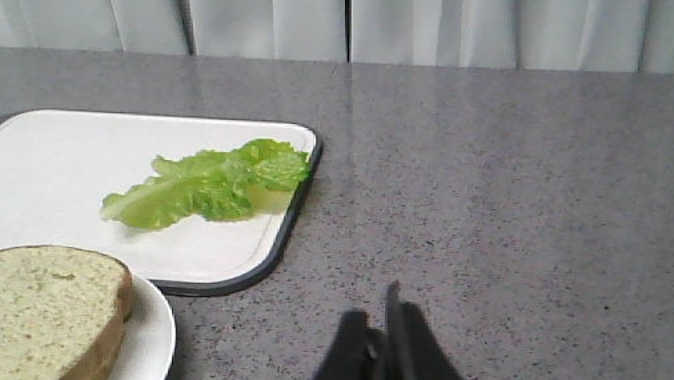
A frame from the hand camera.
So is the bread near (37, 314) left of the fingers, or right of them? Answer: Left.
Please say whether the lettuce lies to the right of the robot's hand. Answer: No.
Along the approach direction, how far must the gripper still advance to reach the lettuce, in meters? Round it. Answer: 0.37m.
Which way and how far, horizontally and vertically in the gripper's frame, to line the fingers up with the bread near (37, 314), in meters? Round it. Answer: Left 0.18m, down 0.12m.
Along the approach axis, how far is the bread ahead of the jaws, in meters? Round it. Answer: 0.21m.
